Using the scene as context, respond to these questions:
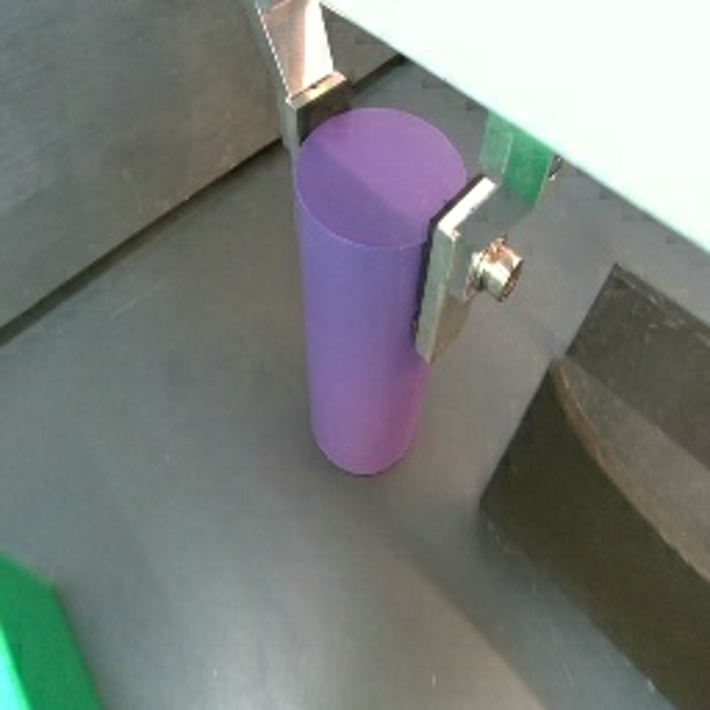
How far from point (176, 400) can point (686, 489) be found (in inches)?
9.07

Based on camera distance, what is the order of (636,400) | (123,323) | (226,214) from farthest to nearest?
(226,214)
(123,323)
(636,400)

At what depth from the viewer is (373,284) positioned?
12.8 cm

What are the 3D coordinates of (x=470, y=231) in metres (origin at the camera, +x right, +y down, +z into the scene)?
(0.032, -0.025, 0.113)

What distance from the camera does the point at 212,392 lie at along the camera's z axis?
8.26 inches

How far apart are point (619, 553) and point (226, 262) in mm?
212

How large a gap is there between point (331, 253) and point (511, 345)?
136mm

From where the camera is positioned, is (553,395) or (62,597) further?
(62,597)

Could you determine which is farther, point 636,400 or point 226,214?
point 226,214

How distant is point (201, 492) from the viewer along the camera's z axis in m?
0.187

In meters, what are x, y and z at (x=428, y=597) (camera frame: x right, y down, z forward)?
(0.032, 0.071, 0.170)

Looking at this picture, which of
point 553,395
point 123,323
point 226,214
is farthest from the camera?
point 226,214

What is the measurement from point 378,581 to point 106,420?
0.445ft

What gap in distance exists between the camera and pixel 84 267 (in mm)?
233

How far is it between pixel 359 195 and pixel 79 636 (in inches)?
6.20

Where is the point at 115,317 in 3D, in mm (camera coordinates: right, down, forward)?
(-123, -16, 229)

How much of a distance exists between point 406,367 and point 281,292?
10.3 centimetres

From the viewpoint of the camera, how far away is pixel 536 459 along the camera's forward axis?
148 mm

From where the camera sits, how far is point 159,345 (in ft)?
0.726

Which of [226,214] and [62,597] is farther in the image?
[226,214]

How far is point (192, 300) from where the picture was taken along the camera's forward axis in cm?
23.5

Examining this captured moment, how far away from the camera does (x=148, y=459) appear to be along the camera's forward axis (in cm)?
19.3

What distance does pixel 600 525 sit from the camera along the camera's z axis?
0.461 feet
